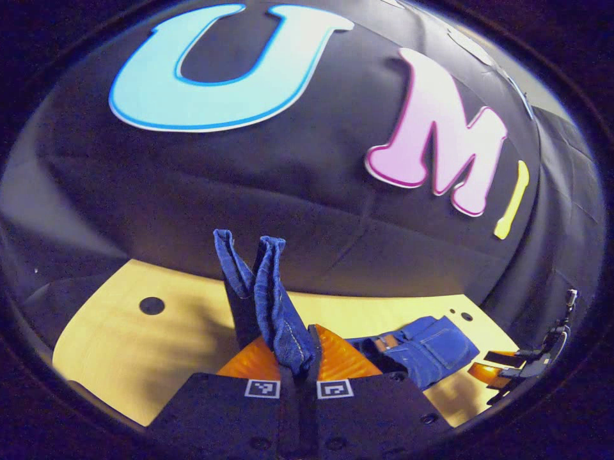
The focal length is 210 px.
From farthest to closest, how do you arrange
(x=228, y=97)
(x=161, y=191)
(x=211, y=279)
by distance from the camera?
(x=211, y=279) > (x=161, y=191) > (x=228, y=97)

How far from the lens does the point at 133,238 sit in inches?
12.38

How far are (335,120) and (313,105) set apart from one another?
3.8cm

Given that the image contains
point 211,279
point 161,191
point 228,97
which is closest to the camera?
point 228,97

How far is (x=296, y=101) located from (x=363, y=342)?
0.462 meters

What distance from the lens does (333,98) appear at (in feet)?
0.701

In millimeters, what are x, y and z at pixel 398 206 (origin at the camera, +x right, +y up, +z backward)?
(163, 49, -336)

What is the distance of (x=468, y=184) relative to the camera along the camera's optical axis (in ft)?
1.059

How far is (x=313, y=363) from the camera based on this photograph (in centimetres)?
8.1

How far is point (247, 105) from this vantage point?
0.198m

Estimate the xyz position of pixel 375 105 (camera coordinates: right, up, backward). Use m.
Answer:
(0.097, 0.197, -0.223)

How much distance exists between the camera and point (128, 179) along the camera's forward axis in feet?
0.751

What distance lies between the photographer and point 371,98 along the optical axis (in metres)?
0.216

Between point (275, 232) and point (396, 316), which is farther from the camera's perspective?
point (396, 316)

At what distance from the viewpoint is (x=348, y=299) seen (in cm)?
49.9

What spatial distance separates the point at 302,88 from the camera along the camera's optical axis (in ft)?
0.648

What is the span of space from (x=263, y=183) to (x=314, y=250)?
174mm

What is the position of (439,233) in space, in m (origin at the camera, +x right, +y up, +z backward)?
(0.303, -0.008, -0.397)

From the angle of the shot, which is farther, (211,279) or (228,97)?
(211,279)

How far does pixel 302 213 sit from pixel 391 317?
407mm

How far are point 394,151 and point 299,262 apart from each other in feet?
0.944

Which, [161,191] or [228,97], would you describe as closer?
[228,97]

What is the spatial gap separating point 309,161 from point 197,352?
403 mm
